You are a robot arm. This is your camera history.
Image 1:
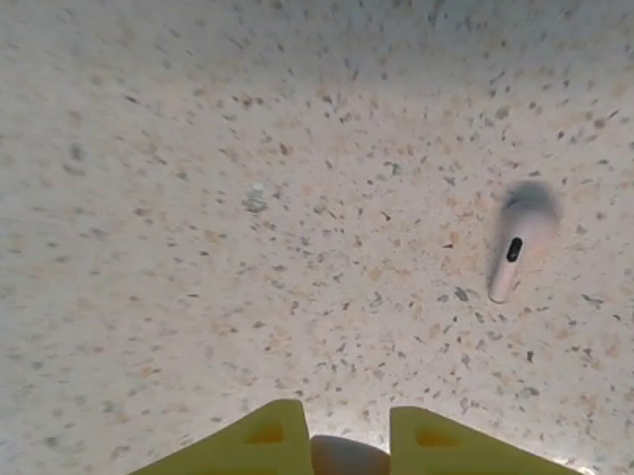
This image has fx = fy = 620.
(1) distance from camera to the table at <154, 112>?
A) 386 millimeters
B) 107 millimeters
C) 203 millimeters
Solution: C
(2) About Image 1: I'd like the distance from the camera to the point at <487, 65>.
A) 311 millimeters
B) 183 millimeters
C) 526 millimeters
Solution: B
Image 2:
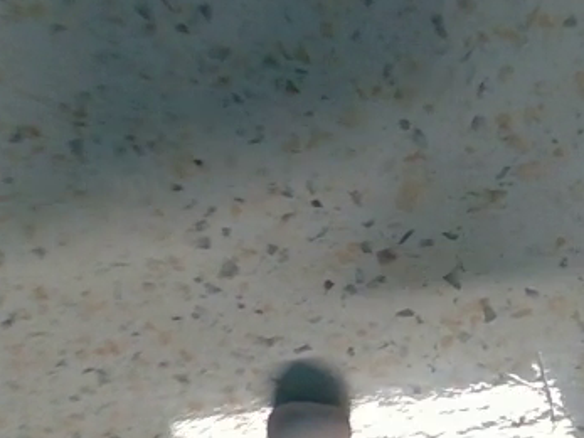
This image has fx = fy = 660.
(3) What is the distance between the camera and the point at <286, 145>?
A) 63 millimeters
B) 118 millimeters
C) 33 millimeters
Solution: B
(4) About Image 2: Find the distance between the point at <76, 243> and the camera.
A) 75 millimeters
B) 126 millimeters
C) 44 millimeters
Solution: B
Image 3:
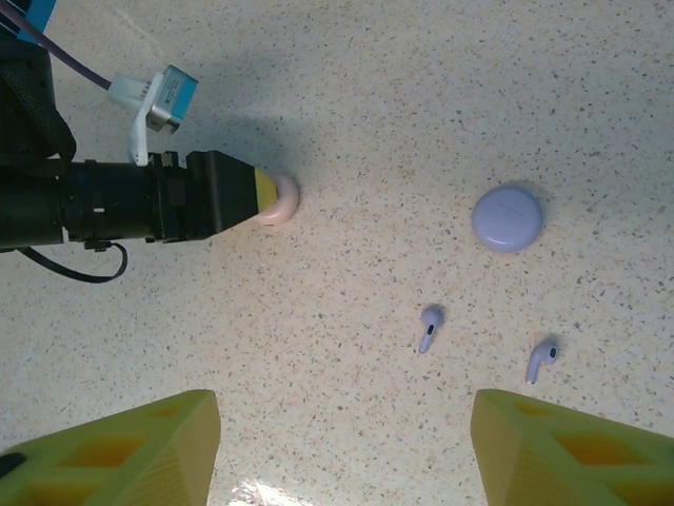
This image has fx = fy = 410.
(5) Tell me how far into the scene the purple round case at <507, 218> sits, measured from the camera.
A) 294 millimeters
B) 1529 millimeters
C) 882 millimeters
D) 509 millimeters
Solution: A
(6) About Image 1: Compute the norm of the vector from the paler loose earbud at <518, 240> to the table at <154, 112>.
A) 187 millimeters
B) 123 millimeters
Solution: B
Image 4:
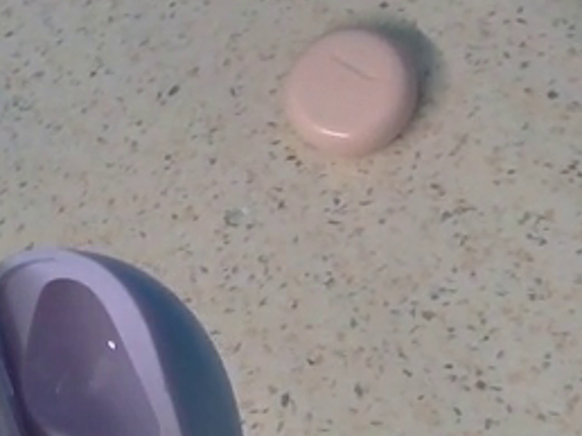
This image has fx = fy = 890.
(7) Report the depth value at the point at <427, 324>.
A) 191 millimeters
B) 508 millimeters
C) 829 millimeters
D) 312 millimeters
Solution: D
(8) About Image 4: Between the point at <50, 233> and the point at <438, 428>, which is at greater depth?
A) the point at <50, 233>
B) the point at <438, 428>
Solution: A
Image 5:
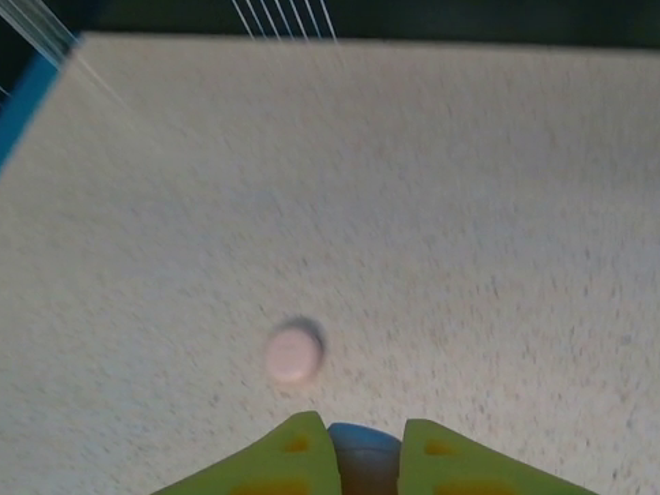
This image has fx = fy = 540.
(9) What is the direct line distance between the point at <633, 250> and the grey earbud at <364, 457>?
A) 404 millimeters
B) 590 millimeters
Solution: A
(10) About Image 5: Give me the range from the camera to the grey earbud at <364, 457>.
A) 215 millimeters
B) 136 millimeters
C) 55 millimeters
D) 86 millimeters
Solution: D
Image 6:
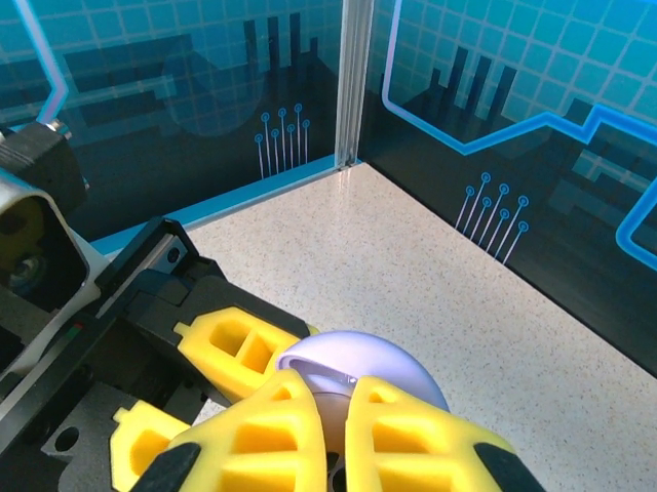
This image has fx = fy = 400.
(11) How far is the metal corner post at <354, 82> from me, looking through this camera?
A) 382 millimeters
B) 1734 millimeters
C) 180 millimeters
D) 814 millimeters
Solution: D
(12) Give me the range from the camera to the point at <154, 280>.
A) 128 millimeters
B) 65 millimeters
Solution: A
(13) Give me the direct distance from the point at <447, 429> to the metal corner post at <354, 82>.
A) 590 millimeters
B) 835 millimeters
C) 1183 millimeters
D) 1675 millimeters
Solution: B
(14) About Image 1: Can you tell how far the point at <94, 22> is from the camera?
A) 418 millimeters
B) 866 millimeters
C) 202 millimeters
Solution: C
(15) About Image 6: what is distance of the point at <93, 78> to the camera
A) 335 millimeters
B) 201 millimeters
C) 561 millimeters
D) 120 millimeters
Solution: C
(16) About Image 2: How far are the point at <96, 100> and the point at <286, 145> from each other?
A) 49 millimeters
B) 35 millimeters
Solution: B
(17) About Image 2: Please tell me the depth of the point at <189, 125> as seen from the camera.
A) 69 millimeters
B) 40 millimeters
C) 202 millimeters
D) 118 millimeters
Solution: D
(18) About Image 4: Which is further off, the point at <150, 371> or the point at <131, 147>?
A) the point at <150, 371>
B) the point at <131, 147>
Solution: B
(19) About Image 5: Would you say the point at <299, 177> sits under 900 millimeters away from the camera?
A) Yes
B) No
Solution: A
